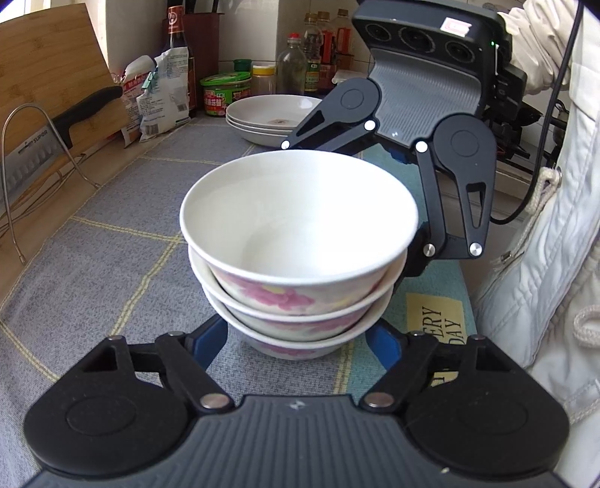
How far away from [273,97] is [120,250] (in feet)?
1.24

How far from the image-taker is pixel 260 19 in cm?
45.8

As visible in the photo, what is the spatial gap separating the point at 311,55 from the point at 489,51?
63.1 centimetres

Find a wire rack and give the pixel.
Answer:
[22, 158]

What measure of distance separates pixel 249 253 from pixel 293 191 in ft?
0.16

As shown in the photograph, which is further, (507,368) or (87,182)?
(87,182)

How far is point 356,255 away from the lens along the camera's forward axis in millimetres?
154

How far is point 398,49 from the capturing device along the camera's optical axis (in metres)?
0.14

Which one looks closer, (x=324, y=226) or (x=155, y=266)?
(x=324, y=226)

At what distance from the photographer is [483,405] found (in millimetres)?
49

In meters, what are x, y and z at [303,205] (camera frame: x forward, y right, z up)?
(0.172, 0.004, 0.029)

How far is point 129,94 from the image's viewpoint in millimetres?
368

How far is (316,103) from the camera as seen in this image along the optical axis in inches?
17.58

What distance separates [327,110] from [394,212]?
0.336 ft

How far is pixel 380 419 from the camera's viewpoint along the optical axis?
0.05 meters

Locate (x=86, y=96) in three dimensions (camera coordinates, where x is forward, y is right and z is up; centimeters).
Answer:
(25.6, -28.9, 21.4)

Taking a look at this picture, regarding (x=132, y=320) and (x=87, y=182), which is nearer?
(x=132, y=320)

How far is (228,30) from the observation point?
0.48 m
